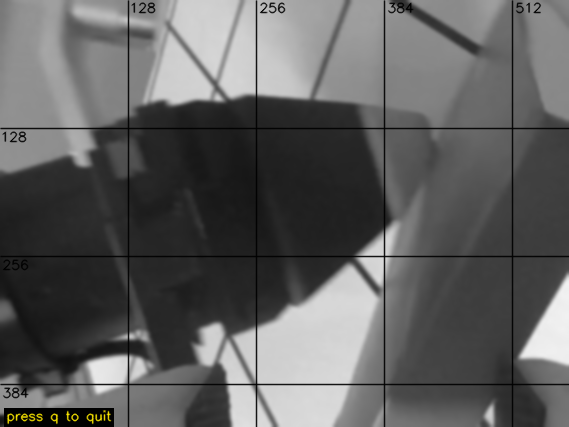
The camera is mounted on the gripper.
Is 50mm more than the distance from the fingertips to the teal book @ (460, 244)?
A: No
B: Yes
B
